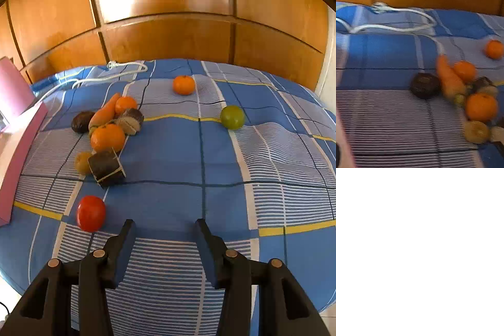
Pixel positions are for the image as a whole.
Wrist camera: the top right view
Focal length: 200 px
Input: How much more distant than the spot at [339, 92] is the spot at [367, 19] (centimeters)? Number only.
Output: 18.7
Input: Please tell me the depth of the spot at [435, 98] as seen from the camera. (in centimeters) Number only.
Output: 26.8
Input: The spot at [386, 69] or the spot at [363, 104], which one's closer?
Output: spot at [363, 104]
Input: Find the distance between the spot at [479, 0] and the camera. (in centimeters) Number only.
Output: 53.9
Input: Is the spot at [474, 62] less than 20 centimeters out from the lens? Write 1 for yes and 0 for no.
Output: 0
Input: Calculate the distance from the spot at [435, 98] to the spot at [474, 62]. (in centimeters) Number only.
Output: 12.0
